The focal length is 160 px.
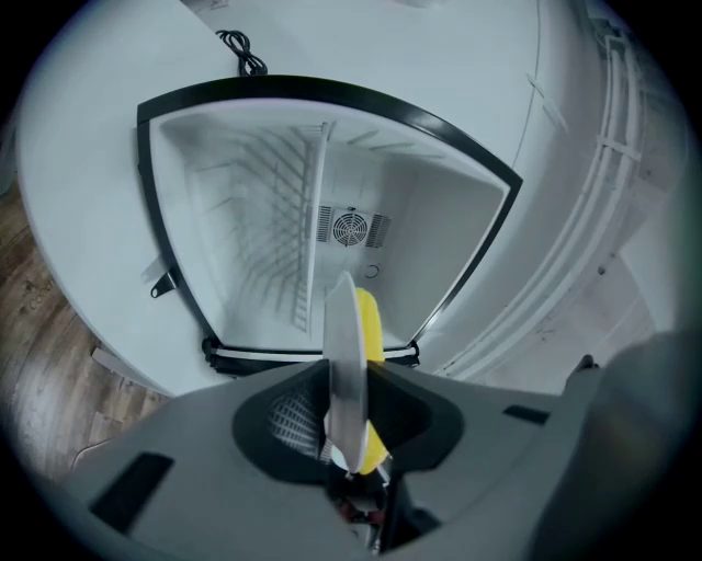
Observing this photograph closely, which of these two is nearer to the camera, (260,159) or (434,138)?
(434,138)

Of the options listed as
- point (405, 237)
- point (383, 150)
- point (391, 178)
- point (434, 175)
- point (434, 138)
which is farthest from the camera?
point (405, 237)

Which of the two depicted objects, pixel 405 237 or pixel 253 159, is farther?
pixel 405 237

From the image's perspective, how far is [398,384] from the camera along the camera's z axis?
0.230ft

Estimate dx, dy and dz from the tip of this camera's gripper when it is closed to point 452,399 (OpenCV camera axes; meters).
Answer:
(0.031, -0.007, -0.060)

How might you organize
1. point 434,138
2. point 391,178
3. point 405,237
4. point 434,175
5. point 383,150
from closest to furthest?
point 434,138 → point 383,150 → point 434,175 → point 391,178 → point 405,237

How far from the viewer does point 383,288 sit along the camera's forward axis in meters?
0.477

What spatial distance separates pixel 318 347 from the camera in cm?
32.2

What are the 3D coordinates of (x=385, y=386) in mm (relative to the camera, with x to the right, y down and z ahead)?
(18, 55, 76)

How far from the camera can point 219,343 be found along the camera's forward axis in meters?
0.273

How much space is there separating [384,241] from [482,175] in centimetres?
27.7

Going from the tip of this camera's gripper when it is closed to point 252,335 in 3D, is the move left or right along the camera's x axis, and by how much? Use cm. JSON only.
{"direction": "left", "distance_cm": 20.8}

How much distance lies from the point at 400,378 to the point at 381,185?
0.358m

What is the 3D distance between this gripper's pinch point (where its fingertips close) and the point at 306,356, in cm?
24.7

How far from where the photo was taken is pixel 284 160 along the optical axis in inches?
10.32

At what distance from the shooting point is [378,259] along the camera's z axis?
0.448 meters

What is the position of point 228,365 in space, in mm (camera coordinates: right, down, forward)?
(-241, 169, 263)

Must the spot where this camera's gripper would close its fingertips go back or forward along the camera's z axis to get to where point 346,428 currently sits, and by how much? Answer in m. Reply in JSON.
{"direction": "back", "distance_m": 0.020}

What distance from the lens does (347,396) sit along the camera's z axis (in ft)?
0.313

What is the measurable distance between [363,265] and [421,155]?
31.6 cm

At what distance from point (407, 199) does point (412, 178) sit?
0.167 feet

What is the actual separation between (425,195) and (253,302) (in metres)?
0.455

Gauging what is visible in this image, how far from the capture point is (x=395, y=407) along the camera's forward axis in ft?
0.222

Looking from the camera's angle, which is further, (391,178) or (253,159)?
(391,178)

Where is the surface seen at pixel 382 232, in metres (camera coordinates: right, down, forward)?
(0.079, -0.119, 0.399)

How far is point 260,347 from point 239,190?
0.318m

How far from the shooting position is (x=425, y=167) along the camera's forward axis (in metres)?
0.272
